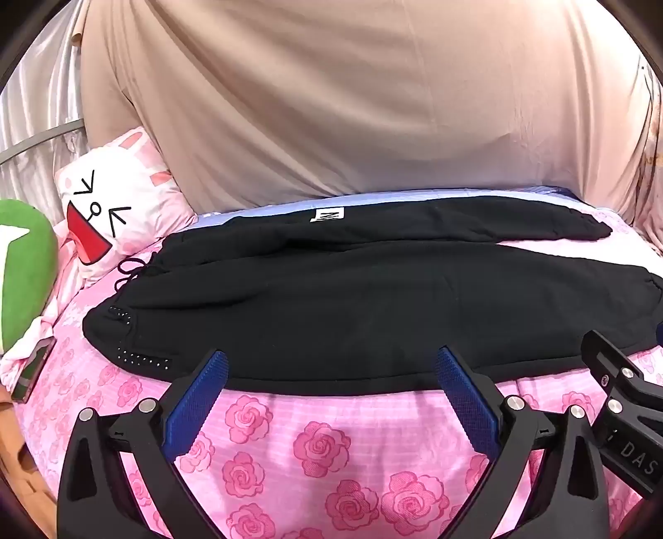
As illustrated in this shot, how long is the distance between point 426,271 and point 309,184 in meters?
0.335

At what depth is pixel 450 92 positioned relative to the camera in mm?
312

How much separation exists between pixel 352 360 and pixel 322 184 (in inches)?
15.31

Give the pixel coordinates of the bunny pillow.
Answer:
(111, 207)

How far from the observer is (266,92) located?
372mm

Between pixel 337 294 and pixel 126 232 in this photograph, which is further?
pixel 126 232

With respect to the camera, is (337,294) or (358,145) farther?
(358,145)

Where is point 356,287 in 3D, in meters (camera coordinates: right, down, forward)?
(0.025, 0.008, 0.267)

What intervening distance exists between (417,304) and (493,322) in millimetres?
80

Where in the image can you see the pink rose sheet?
(319, 447)

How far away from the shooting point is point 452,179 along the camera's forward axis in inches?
16.52

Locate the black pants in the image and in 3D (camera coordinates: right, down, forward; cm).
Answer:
[352,299], at (2.1, 2.0, 25.7)

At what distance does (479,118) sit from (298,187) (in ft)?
1.277

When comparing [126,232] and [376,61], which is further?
[126,232]

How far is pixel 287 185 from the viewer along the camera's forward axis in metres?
0.523

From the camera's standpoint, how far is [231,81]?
1.202 ft

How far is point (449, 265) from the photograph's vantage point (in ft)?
0.906

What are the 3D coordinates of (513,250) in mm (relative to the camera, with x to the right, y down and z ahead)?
(238, -38, 275)

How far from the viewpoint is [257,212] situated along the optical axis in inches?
22.30

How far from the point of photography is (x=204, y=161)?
510 mm
